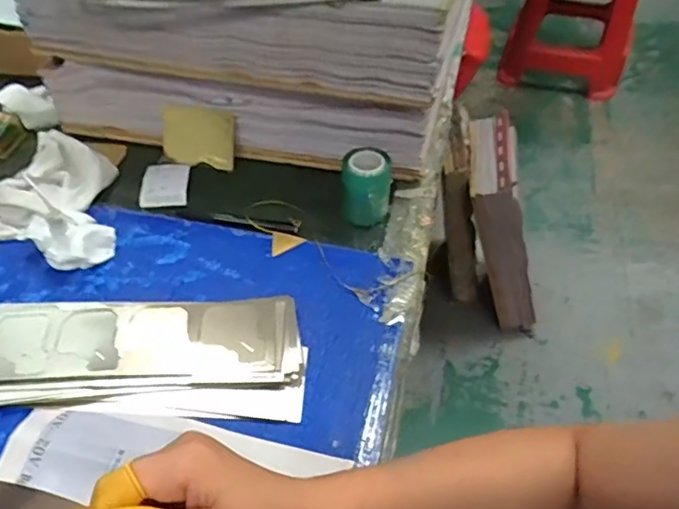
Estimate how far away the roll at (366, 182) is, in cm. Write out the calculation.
Edges: (367, 147), (367, 227)
Actual size ≈ 8.3 cm
Size in the image = 227 - 147 = 80 px
Focal length ≈ 560 px
Depth = focal length × actual size / size in the image = 560 × 8.3 / 80 = 58.1 cm
